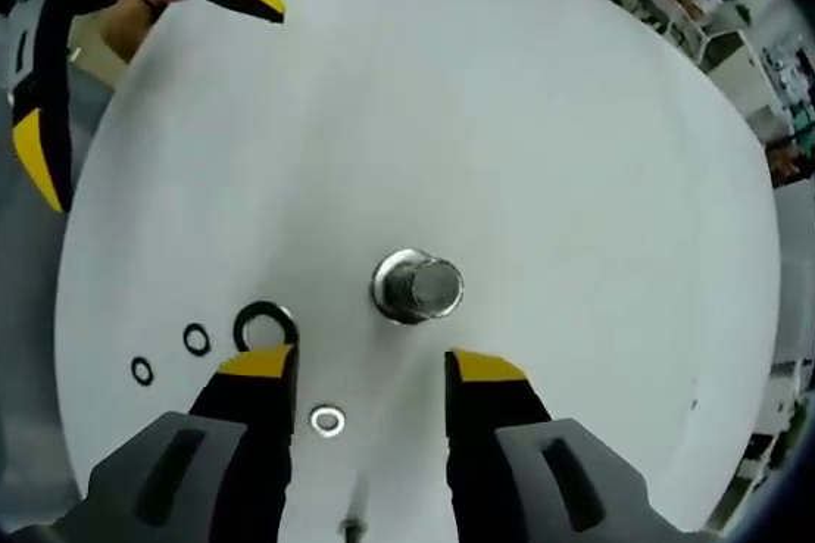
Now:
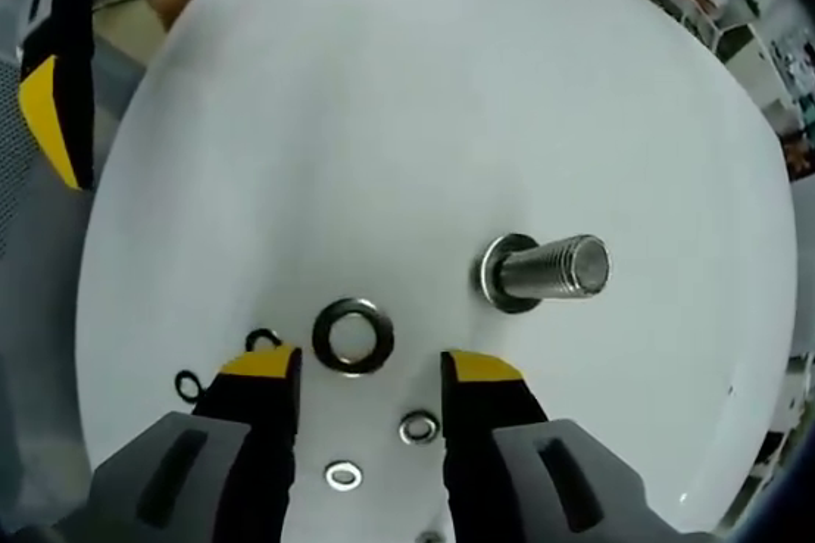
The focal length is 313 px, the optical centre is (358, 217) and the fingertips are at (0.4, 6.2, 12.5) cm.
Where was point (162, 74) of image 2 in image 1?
[129, 96]
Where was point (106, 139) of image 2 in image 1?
[81, 154]
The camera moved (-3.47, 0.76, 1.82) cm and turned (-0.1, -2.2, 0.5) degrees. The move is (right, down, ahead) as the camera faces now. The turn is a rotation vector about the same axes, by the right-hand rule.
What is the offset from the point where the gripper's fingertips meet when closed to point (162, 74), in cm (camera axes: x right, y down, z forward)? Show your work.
Match in image 1: (129, 96)
Lens distortion: large, but it has little effect on this depth
Corrected for the turn = (129, 96) rotated by (0.1, 2.2, -0.5) degrees = (146, 101)
Disparity in y = 101 - 74 = 27 px
Pixels from centre = 101 - 217 = -116 px
Depth = (focal length * move down - pixels from centre * move ahead) / disparity = (313 * 0.76 - (-116) * 1.82) / 27 = (237.88 - (-211.12)) / 27 = 449 / 27 = 16.6 cm
Right of the camera ~ -13.3 cm
Down from the camera ~ -9.7 cm
From the fingertips = (right, down, depth) - fingertips = (-13.3, -9.7, 16.6) - (0.4, 6.2, 12.5) = (-13.7, -15.9, 4.1) cm
Between the fingers? no
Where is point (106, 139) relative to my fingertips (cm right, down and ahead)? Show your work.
Match in image 1: (81, 154)
Lens distortion: too large to triangulate
Depth by eye ~ 16.7 cm
Right of the camera ~ -18.3 cm
Down from the camera ~ -5.7 cm
From the fingertips = (right, down, depth) - fingertips = (-18.3, -5.7, 16.7) - (0.4, 6.2, 12.5) = (-18.7, -11.9, 4.2) cm
Between the fingers? no
